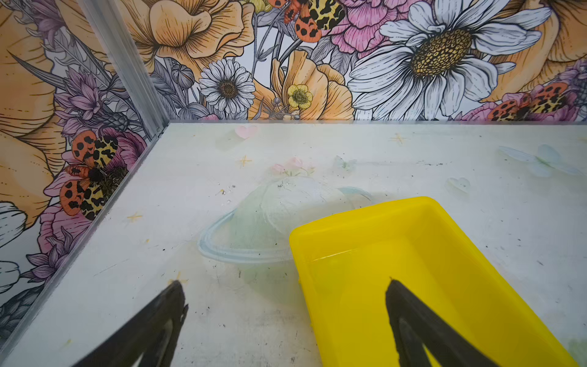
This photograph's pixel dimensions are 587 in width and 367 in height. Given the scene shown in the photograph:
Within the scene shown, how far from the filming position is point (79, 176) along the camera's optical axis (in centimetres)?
34.9

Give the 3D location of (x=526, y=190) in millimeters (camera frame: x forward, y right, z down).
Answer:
(341, 395, 21)

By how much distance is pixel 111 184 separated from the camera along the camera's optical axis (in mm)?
411

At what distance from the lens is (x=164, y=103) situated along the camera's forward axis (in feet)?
1.68

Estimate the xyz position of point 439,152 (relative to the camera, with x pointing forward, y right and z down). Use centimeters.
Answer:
(40.6, 30.1, -4.6)

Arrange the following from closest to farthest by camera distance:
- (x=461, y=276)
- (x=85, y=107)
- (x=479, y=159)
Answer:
(x=461, y=276)
(x=85, y=107)
(x=479, y=159)

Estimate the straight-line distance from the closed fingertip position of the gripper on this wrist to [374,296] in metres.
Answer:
0.20

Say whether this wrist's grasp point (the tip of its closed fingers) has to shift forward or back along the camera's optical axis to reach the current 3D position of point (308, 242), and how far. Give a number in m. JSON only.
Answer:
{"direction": "forward", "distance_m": 0.134}

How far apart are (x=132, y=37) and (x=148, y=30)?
4.0cm

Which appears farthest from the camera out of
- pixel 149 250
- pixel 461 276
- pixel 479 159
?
pixel 479 159

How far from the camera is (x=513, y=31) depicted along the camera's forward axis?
378mm

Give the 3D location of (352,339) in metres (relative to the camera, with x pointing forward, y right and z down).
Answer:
(0.215, 0.068, 0.158)

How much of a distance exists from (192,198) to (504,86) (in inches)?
26.68

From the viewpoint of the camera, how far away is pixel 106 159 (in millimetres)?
400

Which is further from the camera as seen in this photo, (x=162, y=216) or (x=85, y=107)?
(x=85, y=107)

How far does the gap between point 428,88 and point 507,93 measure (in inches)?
6.96

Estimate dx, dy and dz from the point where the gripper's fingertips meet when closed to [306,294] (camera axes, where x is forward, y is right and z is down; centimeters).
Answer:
(8.6, 1.8, 4.4)

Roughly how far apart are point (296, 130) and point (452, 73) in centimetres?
34.3

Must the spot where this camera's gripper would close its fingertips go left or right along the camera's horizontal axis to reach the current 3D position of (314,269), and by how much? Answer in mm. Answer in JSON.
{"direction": "right", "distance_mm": 35}

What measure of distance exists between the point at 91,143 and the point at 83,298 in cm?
24.9

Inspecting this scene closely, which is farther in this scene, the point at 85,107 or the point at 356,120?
the point at 356,120

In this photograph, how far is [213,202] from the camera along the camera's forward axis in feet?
1.12

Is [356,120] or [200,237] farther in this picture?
[356,120]

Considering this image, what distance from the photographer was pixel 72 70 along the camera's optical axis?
1.099ft

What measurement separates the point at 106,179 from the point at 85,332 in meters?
0.27

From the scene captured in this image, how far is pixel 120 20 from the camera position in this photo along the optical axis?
39.2 cm

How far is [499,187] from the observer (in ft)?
1.14
